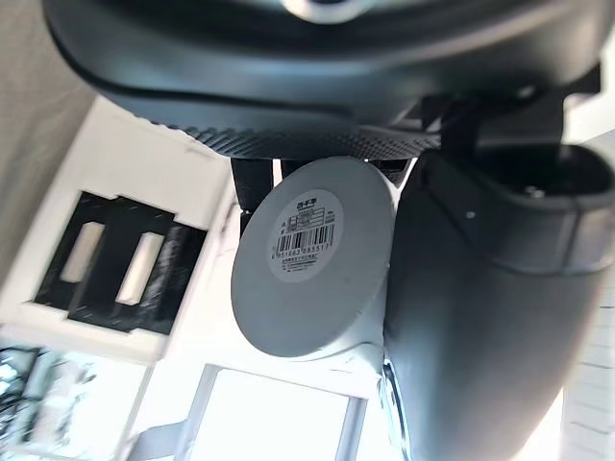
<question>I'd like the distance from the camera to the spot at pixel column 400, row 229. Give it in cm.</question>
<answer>About 6.5 centimeters.</answer>
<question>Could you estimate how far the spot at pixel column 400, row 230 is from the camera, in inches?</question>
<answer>About 2.6 inches.</answer>
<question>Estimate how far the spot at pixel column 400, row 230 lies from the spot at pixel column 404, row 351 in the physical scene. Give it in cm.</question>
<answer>About 2.8 centimeters.</answer>
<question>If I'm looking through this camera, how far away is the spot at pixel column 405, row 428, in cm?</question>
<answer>About 7.1 centimeters.</answer>
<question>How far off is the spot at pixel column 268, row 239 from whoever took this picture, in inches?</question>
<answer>About 4.1 inches.</answer>
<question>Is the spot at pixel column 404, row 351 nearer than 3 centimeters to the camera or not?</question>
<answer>No.</answer>
